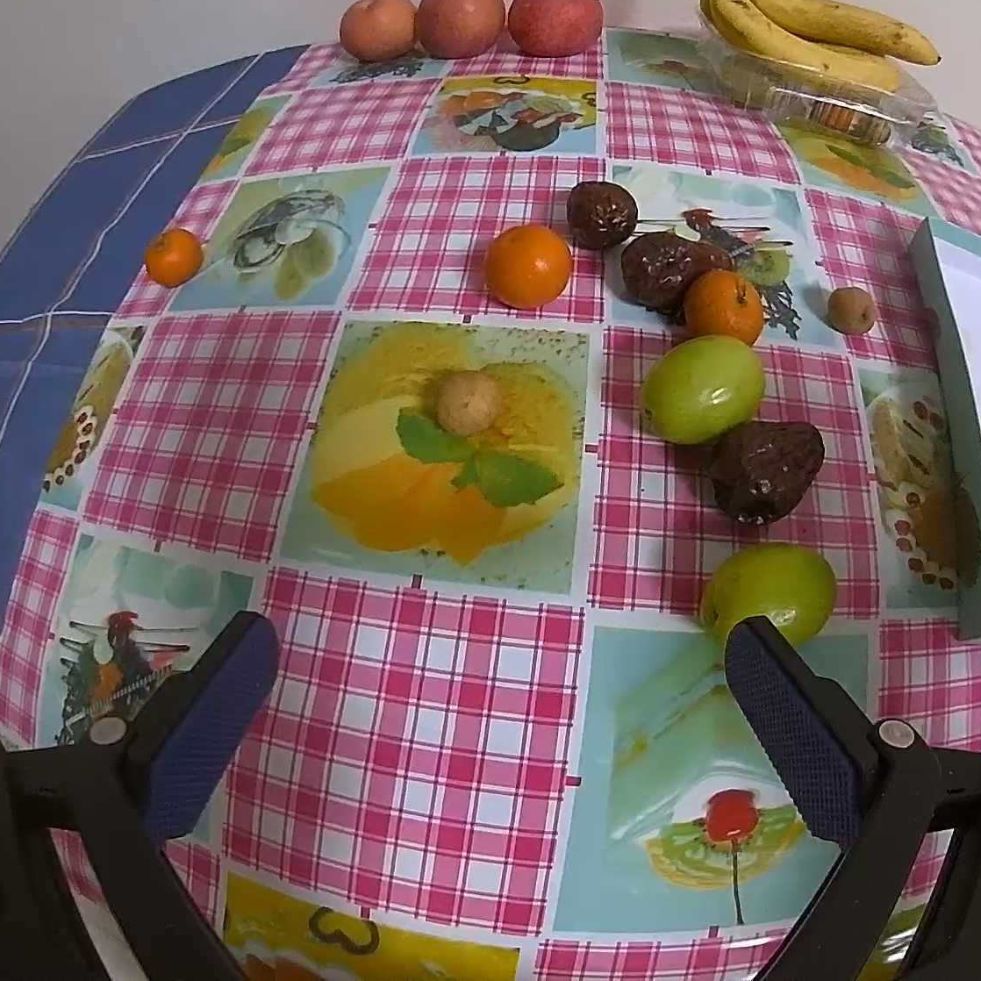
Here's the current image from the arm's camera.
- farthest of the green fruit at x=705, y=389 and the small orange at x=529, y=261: small orange
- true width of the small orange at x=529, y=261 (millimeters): 37
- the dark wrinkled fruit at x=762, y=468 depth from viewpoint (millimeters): 168
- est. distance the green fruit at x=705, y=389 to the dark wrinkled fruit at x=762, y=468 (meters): 0.034
